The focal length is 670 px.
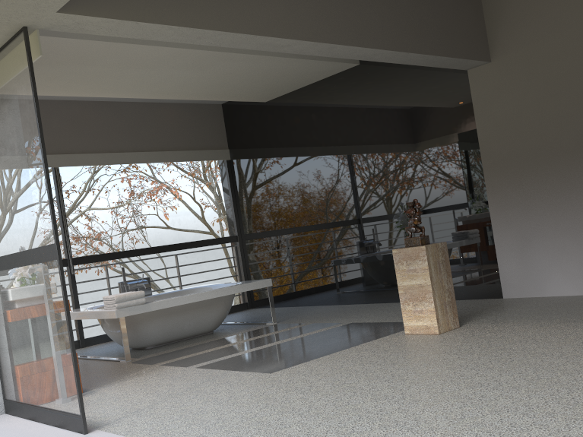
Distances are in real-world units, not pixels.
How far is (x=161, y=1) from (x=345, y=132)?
425cm

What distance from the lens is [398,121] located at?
7.53 metres

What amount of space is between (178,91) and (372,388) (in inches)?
195

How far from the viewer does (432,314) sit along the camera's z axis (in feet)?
17.2

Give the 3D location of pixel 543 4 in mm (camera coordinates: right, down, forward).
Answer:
(2280, -1943, 6245)

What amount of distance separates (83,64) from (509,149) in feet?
13.5

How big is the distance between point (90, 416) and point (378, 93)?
4.96 metres

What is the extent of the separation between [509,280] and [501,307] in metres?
0.60

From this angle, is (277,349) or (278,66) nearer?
(277,349)

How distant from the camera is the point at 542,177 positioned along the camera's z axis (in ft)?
21.0

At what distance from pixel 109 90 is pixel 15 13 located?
146 inches

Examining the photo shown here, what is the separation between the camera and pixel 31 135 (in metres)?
4.78

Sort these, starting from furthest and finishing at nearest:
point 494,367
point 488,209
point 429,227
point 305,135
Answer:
point 305,135 → point 429,227 → point 488,209 → point 494,367

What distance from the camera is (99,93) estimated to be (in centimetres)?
730

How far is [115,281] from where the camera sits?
9.65m

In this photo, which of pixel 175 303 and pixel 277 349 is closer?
pixel 277 349

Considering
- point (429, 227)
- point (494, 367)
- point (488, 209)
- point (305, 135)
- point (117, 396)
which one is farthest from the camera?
point (305, 135)

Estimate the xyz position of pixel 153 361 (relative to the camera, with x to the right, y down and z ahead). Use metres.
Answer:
(-1.25, 1.30, 6.05)

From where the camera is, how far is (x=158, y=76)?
22.9 feet

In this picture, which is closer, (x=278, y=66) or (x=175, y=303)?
(x=175, y=303)

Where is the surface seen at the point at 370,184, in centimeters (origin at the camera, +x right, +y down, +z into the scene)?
(92, -40, 790)

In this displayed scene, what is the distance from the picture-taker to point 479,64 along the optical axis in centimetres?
670

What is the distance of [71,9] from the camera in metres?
3.71
